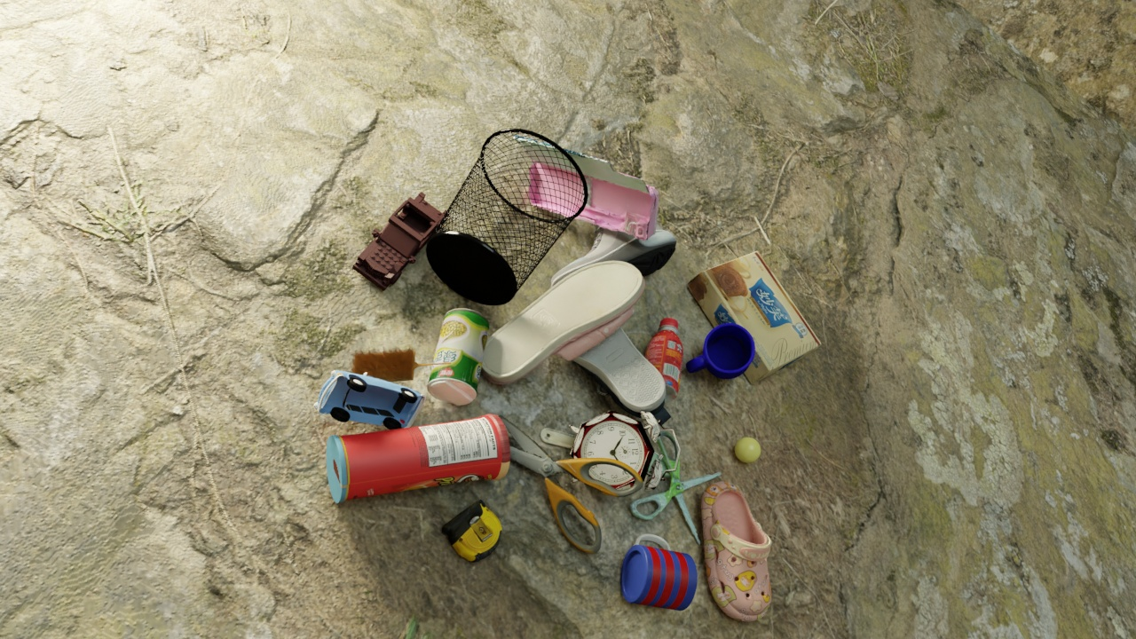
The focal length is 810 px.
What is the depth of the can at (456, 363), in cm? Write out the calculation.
Edges: (470, 309), (449, 403)
Actual size parallel to the image plane ≈ 13.4 cm
Size in the image = √((470 - 449)² + (403 - 309)²) = 96 px
Distance = focal length × actual size / size in the image = 810 × 13.4 / 96 = 113.1 cm
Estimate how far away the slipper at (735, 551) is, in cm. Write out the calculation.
Edges: (730, 483), (739, 621)
Actual size parallel to the image plane ≈ 19.6 cm
Size in the image = √((739 - 730)² + (621 - 483)²) = 138 px
Distance = focal length × actual size / size in the image = 810 × 19.6 / 138 = 115.0 cm
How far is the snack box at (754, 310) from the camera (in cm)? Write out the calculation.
Edges: (717, 265), (785, 366)
Actual size parallel to the image plane ≈ 21.3 cm
Size in the image = √((785 - 717)² + (366 - 265)²) = 122 px
Distance = focal length × actual size / size in the image = 810 × 21.3 / 122 = 141.4 cm
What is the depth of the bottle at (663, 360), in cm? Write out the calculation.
Edges: (670, 317), (670, 398)
Actual size parallel to the image plane ≈ 12.7 cm
Size in the image = 398 - 317 = 81 px
Distance = focal length × actual size / size in the image = 810 × 12.7 / 81 = 127.0 cm
